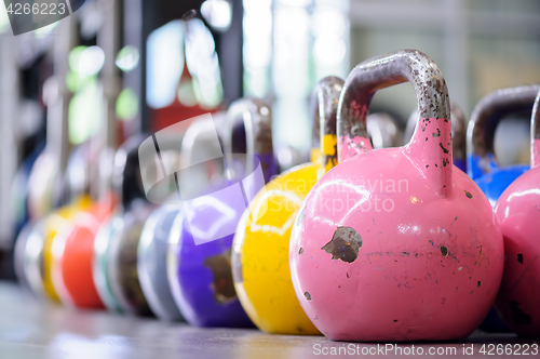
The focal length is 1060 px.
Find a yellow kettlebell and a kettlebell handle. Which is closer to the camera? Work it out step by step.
Yellow kettlebell: at (278, 226), depth ≈ 114.8 cm
Kettlebell handle: at (429, 109), depth ≈ 101.0 cm
Compare the depths: 101.0 < 114.8
Closer: kettlebell handle
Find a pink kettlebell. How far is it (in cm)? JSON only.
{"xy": [395, 225], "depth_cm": 98.4}
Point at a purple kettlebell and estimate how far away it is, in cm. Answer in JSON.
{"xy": [221, 222], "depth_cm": 126.5}
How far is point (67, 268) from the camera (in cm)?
173.3
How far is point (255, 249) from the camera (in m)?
1.155
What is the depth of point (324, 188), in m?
1.034
